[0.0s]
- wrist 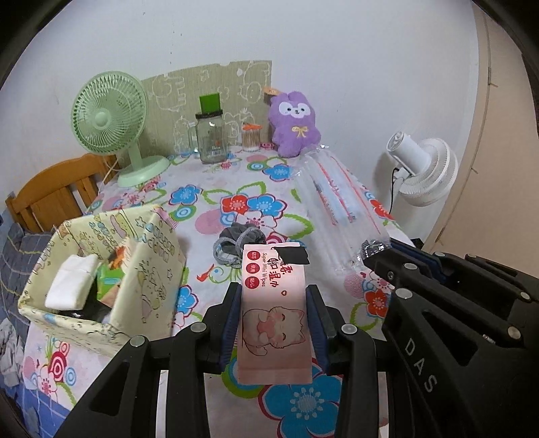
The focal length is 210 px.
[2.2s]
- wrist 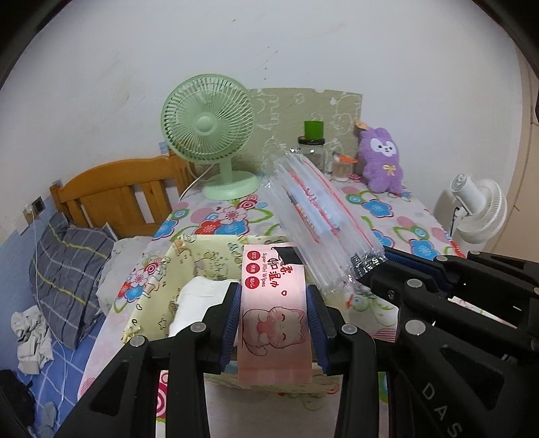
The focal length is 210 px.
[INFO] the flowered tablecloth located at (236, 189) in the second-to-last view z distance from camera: 413 mm
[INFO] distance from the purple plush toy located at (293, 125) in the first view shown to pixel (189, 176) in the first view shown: 303 mm
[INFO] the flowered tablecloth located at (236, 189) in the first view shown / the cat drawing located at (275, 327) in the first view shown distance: 349 mm
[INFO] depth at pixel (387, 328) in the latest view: 231 mm
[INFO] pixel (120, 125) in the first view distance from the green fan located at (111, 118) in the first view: 33 mm
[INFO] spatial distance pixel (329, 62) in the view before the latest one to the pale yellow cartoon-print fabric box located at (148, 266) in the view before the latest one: 719 mm
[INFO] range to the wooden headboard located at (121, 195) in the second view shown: 689 mm
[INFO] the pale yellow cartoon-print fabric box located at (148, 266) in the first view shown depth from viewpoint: 165 mm
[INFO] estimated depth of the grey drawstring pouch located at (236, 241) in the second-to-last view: 256 mm
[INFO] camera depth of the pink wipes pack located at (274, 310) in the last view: 111 mm
